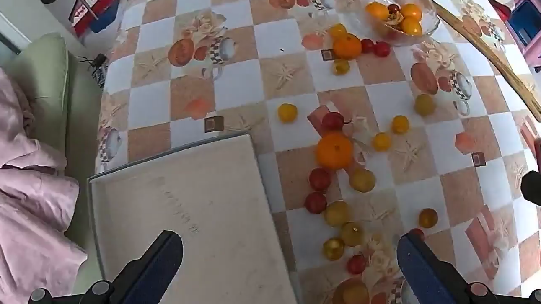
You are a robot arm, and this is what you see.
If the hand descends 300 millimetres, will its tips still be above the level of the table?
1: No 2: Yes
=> 1
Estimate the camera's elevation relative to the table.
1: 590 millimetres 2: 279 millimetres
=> 2
